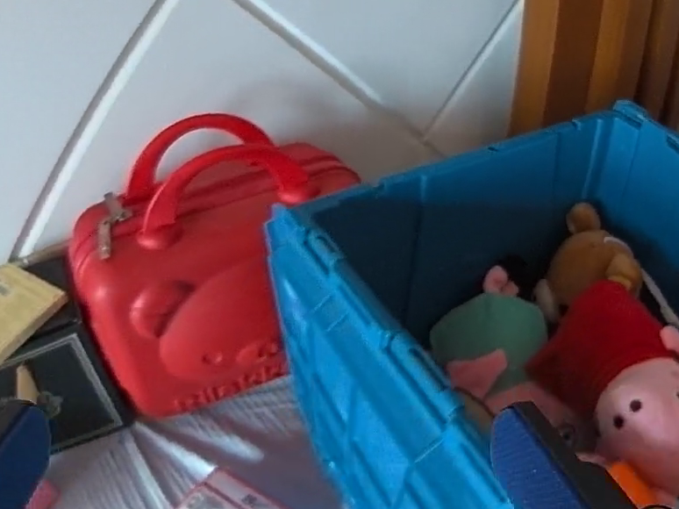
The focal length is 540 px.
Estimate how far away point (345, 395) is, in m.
0.311
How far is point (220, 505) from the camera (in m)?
0.461
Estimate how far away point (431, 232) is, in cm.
44.3
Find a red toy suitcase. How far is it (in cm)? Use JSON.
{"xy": [167, 262], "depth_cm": 46.3}
